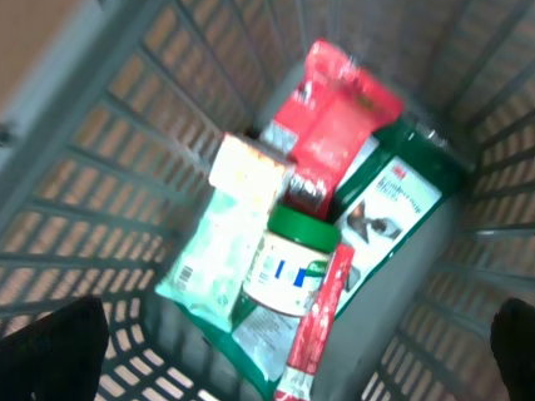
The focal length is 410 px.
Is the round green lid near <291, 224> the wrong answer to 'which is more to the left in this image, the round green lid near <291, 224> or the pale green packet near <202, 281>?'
Yes.
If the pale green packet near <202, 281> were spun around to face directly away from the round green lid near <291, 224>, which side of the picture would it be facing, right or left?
Left.
